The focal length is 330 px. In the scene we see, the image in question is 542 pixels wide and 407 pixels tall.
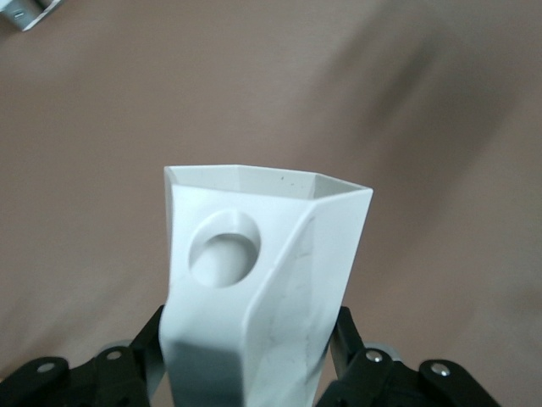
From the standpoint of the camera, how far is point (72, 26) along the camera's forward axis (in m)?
0.464

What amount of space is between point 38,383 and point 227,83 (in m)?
0.470

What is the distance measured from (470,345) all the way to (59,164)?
0.721m

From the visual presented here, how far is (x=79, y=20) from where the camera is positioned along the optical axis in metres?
0.465

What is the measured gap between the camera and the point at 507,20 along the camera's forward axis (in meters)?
0.577

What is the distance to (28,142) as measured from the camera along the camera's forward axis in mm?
456

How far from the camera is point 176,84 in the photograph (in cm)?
48.7

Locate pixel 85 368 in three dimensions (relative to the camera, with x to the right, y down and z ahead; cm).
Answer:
(-6.4, 5.4, 11.0)

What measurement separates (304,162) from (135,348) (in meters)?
0.430

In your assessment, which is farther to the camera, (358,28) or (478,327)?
(478,327)

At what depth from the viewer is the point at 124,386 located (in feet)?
0.297

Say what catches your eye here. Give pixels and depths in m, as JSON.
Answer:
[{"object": "cup", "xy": [254, 280], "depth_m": 0.096}]

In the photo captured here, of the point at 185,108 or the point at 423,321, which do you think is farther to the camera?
the point at 423,321

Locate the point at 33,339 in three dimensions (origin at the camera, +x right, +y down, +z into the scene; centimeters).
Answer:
(-33.7, 18.6, 45.7)

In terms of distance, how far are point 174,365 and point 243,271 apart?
3.5 centimetres

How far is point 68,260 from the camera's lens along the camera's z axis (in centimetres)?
46.4

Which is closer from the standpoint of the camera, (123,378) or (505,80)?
(123,378)

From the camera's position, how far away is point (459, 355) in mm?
563
